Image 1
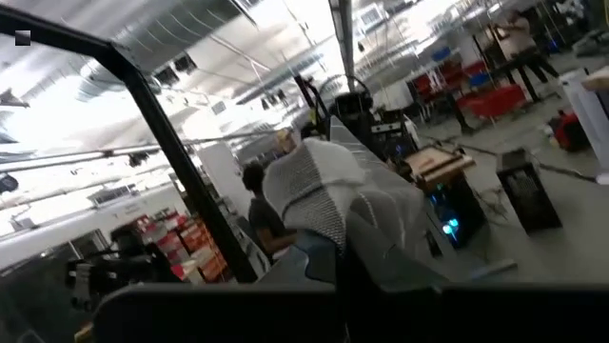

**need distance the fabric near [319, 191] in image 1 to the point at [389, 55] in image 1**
16.8ft

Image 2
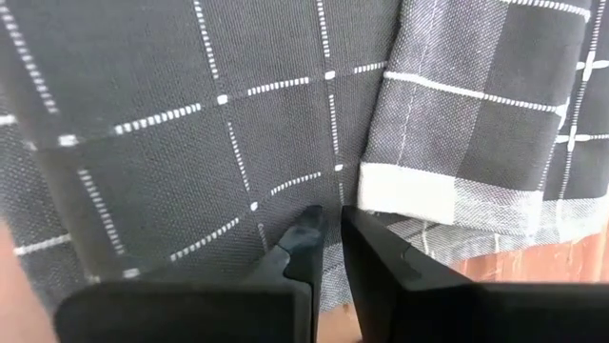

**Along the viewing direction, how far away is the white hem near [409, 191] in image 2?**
0.4ft

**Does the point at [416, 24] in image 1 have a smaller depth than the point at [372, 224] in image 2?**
no

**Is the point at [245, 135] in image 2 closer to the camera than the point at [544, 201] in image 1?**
yes

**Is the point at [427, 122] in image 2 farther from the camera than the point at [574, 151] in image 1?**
no

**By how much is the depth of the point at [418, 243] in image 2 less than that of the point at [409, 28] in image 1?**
14.7ft

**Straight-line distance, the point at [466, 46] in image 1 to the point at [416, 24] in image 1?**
2.7ft

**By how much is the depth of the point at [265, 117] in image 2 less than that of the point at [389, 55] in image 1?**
15.2ft

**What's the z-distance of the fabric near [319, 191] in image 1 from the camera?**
0.3ft

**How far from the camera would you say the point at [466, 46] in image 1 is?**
14.9ft

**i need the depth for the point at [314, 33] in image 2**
0.3ft

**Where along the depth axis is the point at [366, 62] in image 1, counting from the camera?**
15.6ft

